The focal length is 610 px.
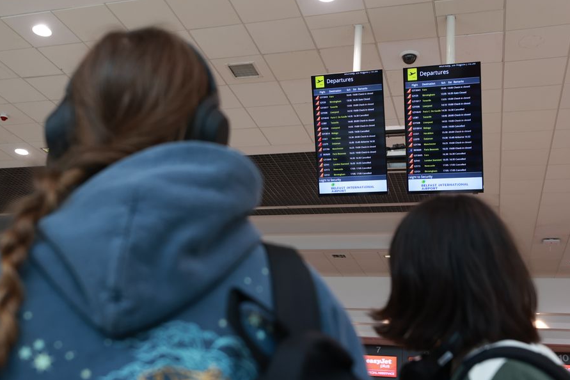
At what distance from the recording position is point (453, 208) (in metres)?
1.29

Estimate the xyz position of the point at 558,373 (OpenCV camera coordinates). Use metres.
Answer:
(0.44, 0.30, 1.00)

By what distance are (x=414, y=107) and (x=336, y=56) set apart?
3.26 ft

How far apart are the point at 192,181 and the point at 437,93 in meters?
3.48

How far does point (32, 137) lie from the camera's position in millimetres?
6603

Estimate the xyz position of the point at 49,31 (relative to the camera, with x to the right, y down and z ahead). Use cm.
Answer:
(-173, -117, 447)

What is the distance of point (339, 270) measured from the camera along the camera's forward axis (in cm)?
1208

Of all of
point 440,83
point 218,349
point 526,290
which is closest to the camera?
point 218,349

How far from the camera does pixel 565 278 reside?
11741mm

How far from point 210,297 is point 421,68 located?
352 cm

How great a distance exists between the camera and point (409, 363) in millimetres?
1255

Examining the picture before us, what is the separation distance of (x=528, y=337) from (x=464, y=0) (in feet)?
10.7

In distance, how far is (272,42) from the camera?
14.9 feet

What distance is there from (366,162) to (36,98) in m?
3.30

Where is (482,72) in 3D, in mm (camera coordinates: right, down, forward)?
(1563, -928, 4847)

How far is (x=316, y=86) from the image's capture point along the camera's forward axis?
4.09 meters

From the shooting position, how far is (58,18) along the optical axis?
14.2ft

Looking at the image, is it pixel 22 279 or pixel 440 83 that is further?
pixel 440 83

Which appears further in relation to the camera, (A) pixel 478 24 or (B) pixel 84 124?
(A) pixel 478 24

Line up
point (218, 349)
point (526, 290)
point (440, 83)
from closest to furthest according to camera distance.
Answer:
point (218, 349)
point (526, 290)
point (440, 83)

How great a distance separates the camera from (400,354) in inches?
170

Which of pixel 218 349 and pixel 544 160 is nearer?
pixel 218 349

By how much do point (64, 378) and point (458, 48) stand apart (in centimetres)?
439
